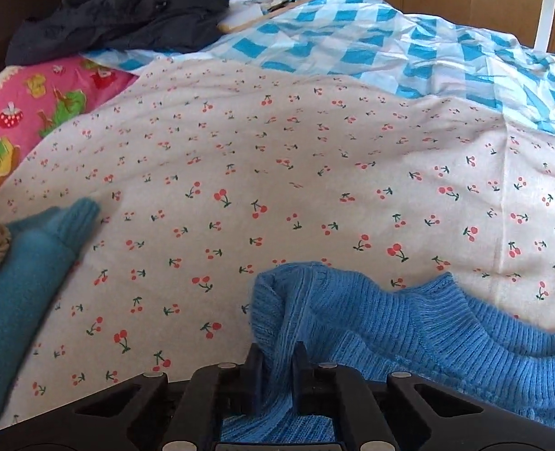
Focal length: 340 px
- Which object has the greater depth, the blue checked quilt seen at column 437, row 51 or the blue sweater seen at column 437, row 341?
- The blue checked quilt is more distant.
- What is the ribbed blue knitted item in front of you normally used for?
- It looks like a knitted garment, which is normally worn to keep warm.
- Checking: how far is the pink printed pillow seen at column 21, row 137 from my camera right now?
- Its depth is about 390 mm.
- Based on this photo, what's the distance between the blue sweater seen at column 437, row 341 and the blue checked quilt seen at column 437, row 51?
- About 577 mm.
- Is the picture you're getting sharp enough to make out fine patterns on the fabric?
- Yes, it is clear enough to make out small printed details on the fabric, though it looks a little soft.
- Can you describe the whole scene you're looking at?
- I'm looking across a pale fabric surface printed with small red cherries, with a ribbed blue knit close to my dark gripper and a teal knit at the left edge. A bright pink printed item sits at the upper left near a dark piece of fabric. Blue and white checked cloth lies along the far side.
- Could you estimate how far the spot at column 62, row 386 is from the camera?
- 193 mm, roughly.
